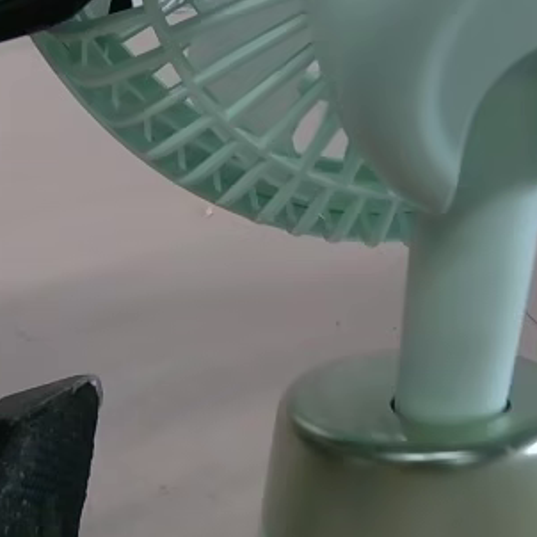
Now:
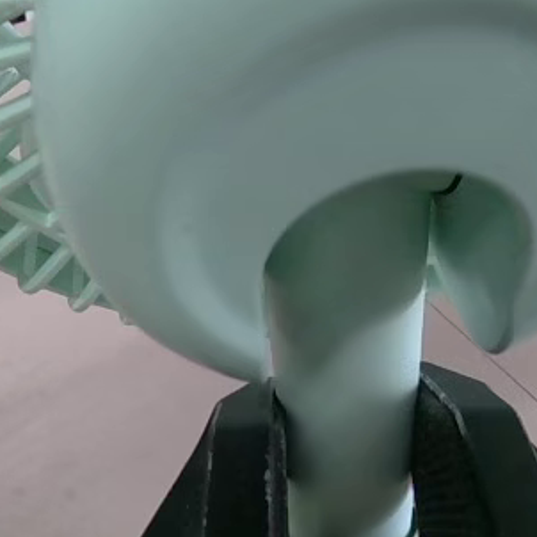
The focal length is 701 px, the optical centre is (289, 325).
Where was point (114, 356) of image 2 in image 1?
[256, 364]
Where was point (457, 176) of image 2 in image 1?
on the gripper
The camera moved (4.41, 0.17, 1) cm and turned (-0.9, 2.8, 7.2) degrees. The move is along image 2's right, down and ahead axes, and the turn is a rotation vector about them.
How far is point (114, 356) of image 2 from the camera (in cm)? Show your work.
Same point in image 1: (256, 364)
Lens distortion: small
Corrected for the turn = (256, 364) rotated by (0.9, -2.8, -7.2) degrees = (226, 359)
Shift in x = 226 - 114 = 112 px
Pixels from centre = 226 - 289 = -63 px
Depth = (focal length * move right - pixels from centre * move ahead) / shift = (701 * 4.41 - (-63) * 1) / 112 = (3091.41 - (-63)) / 112 = 3154.41 / 112 = 28.2 cm
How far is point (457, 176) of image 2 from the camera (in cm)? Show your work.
Same point in image 1: it moves with the camera, so can't triangulate
Depth by eye: about 6.2 cm
